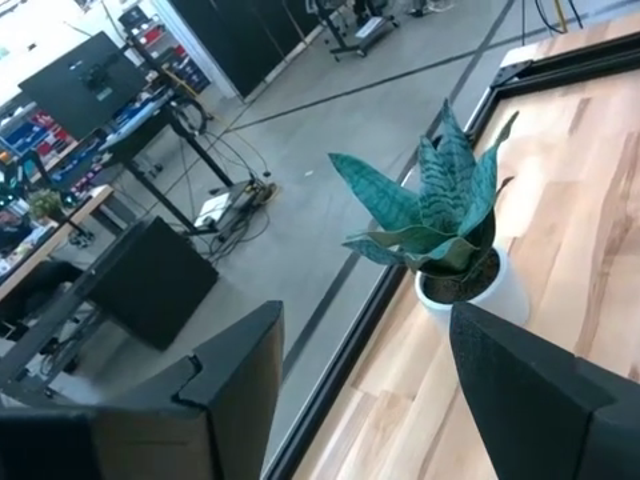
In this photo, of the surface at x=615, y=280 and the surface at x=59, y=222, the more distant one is the surface at x=59, y=222.
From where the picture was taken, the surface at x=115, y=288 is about 234 cm away.
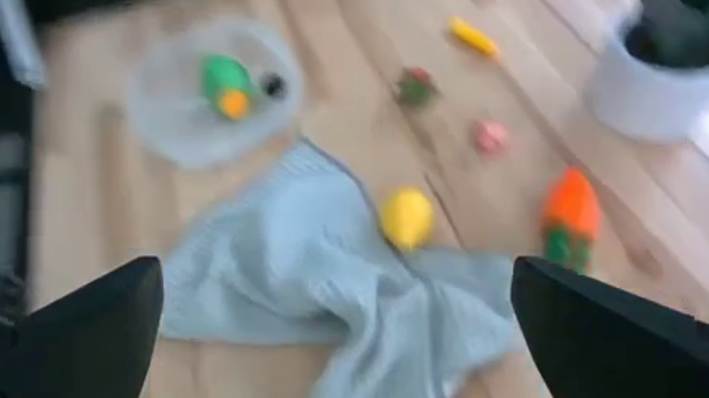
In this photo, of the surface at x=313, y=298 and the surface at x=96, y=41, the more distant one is the surface at x=96, y=41.
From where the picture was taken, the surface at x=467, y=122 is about 52 cm away.
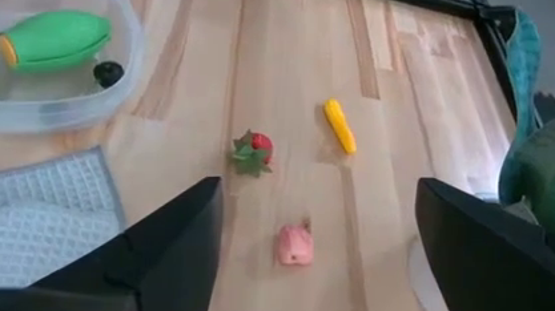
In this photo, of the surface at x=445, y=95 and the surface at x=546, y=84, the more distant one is the surface at x=546, y=84.
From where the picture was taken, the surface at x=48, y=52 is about 35 cm away.
